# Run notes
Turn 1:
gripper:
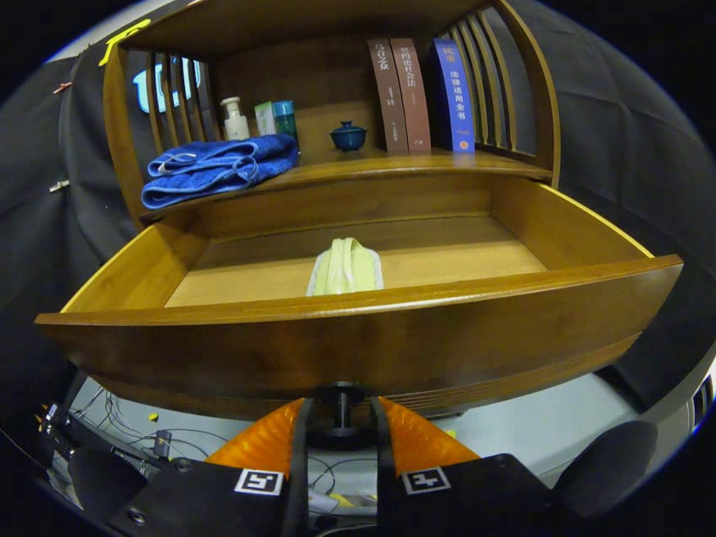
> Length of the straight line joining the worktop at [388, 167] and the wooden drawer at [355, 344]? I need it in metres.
The vector from the worktop at [388, 167] to the wooden drawer at [355, 344] has a length of 0.235 m.
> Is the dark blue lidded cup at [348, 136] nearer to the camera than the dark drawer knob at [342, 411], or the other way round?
Of the dark drawer knob at [342, 411] and the dark blue lidded cup at [348, 136], the camera is closer to the dark drawer knob.
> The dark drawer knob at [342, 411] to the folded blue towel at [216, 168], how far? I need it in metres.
The vector from the dark drawer knob at [342, 411] to the folded blue towel at [216, 168] has a length of 0.303 m.
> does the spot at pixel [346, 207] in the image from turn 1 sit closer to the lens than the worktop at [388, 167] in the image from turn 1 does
No.
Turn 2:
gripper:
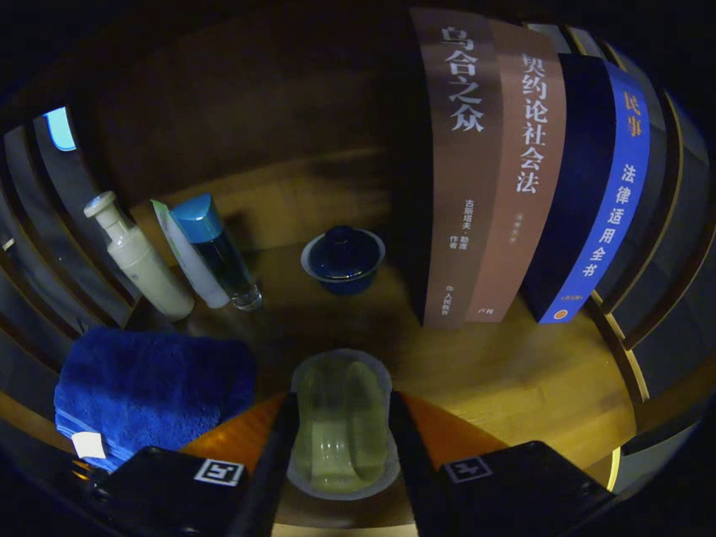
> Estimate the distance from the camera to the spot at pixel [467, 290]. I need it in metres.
The spot at pixel [467, 290] is at a depth of 0.190 m.
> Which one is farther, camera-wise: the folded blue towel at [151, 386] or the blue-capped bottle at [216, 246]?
Measured from the camera, the farther of the folded blue towel at [151, 386] and the blue-capped bottle at [216, 246] is the blue-capped bottle.
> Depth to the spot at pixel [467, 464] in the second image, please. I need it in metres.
The range from the camera to the spot at pixel [467, 464] in the second image is 0.057 m.
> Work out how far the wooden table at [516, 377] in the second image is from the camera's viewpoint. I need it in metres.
The distance from the camera to the wooden table at [516, 377] in the second image is 0.177 m.
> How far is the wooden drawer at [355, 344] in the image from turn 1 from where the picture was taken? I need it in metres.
Measured from the camera, the wooden drawer at [355, 344] in the image from turn 1 is 0.117 m away.
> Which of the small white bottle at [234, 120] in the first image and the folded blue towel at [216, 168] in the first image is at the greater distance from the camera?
For the small white bottle at [234, 120] in the first image versus the folded blue towel at [216, 168] in the first image, the deeper object is the small white bottle.
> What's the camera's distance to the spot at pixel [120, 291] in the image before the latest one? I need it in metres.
Seen from the camera, the spot at pixel [120, 291] in the image before the latest one lies at a depth of 0.220 m.
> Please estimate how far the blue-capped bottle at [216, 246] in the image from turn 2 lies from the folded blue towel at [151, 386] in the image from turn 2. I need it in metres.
In the real scene, the blue-capped bottle at [216, 246] in the image from turn 2 and the folded blue towel at [151, 386] in the image from turn 2 are separated by 0.137 m, point to point.
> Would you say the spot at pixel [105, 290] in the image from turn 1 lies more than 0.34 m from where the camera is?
No.
